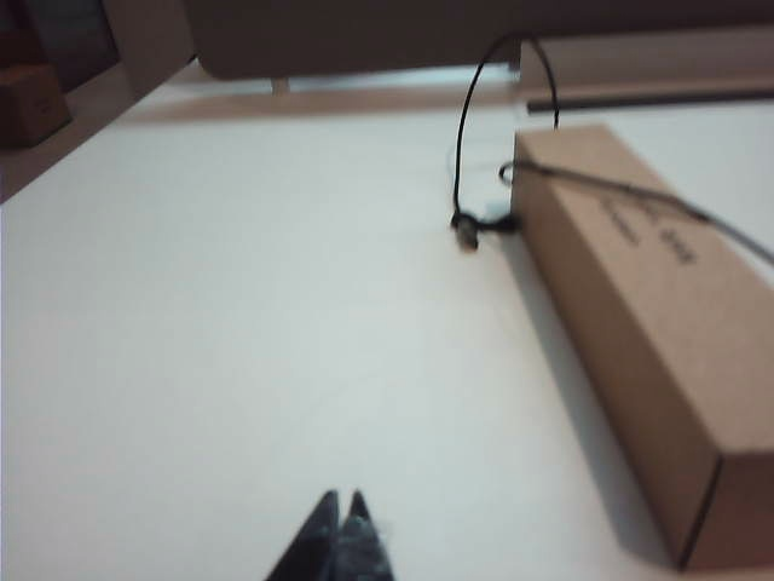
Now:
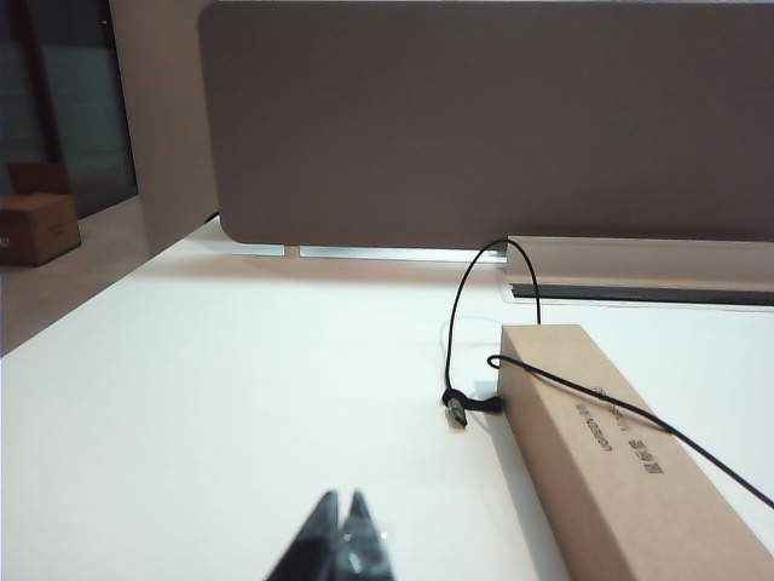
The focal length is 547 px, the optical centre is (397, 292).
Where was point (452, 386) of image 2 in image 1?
[462, 209]
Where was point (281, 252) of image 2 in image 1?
[268, 88]
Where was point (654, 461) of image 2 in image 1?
[687, 250]
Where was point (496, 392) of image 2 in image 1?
[509, 211]
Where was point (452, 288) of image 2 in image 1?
[460, 107]
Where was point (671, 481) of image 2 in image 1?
[705, 268]
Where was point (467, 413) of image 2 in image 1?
[479, 234]
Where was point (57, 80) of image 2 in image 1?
out of view
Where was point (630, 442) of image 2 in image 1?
[661, 232]
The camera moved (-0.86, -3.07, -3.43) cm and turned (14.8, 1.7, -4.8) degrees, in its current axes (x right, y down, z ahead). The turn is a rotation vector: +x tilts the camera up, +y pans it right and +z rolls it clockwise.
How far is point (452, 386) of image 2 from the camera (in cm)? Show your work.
Match in image 1: (462, 209)
Lens distortion: small
Corrected for the turn = (462, 209) rotated by (-14.8, -1.7, 4.8) degrees = (446, 356)
Parallax in y = 356 - 386 = -30 px
Pixels from centre = 356 - 292 = 64 px
Depth = (focal length · move down - pixels from centre · move ahead) / parallax = (547 · (-3.07) - 64 · (-3.43)) / (-30) = (-1679.29 - (-219.52)) / (-30) = -1459.77 / (-30) = 48.7 cm
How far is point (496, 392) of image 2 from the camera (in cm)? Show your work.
Match in image 1: (509, 211)
Lens distortion: small
Corrected for the turn = (509, 211) rotated by (-14.8, -1.7, 4.8) degrees = (492, 362)
Parallax in y = 362 - 392 = -30 px
Pixels from centre = 362 - 292 = 70 px
Depth = (focal length · move down - pixels from centre · move ahead) / parallax = (547 · (-3.07) - 70 · (-3.43)) / (-30) = (-1679.29 - (-240.1)) / (-30) = -1439.19 / (-30) = 48.0 cm
